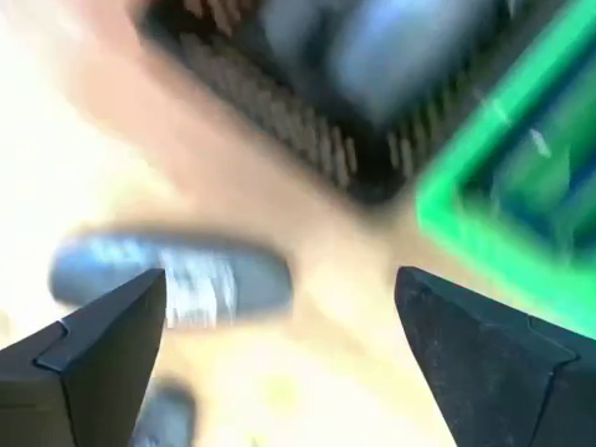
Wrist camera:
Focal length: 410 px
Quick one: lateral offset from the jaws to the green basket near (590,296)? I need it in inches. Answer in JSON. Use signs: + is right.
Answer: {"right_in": 5.0}
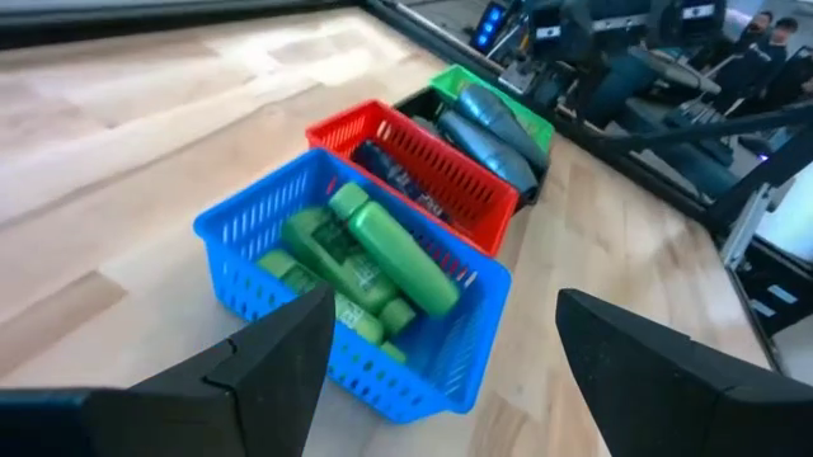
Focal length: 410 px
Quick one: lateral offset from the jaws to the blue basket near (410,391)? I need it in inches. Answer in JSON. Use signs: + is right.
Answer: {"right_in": -0.4}
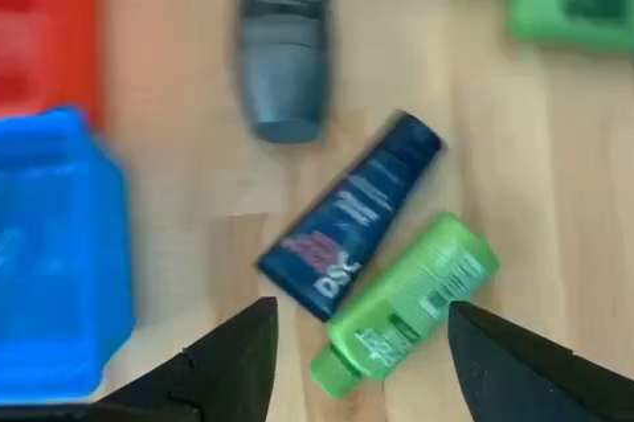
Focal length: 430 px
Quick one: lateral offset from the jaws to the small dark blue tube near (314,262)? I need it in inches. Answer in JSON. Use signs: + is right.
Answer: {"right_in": -0.6}
